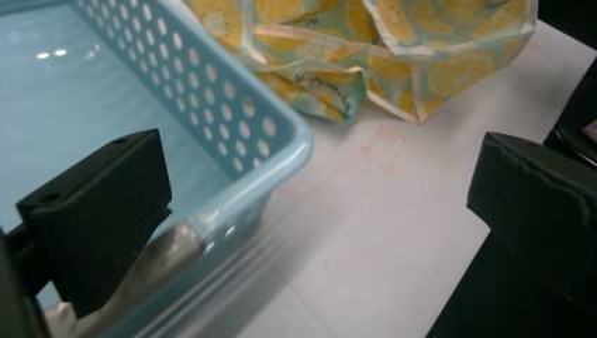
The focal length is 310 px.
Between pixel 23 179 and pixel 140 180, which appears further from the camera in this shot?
pixel 23 179

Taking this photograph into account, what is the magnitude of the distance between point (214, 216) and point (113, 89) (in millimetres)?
177

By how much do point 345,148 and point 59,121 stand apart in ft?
0.655

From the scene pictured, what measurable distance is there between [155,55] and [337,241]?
0.165m

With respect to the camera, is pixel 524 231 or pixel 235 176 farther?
pixel 235 176

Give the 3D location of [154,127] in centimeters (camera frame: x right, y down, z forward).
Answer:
(-10.0, -2.9, 21.2)

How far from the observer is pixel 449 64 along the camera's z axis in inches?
9.44

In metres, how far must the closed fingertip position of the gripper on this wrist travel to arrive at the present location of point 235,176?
0.098

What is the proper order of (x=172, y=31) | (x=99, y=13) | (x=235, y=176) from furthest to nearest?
(x=99, y=13) > (x=235, y=176) > (x=172, y=31)

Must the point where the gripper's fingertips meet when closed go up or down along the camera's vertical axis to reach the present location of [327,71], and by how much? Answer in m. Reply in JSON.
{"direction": "up", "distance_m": 0.069}

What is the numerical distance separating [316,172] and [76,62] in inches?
7.82

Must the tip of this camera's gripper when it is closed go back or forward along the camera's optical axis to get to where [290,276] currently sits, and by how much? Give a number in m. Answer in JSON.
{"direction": "forward", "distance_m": 0.072}

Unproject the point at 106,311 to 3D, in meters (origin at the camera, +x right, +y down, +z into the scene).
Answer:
(-0.046, 0.034, 0.072)

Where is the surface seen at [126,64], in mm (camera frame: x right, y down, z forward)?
(-132, -81, 233)

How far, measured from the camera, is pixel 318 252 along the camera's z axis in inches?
7.54

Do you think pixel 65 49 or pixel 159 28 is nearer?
pixel 159 28

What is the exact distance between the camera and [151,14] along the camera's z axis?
0.557ft

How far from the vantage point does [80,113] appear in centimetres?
20.6

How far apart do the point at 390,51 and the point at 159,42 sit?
163 millimetres

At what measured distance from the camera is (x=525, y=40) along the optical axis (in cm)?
22.6

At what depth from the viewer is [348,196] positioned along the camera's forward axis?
219 millimetres

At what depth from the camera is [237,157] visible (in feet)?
0.597

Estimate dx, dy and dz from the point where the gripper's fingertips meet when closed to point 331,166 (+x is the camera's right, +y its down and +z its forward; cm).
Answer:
(2.0, 0.3, 12.3)

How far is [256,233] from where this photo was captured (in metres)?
0.190

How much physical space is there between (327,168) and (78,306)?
182mm

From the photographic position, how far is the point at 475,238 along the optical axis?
222 mm

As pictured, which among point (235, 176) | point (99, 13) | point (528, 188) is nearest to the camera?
point (528, 188)
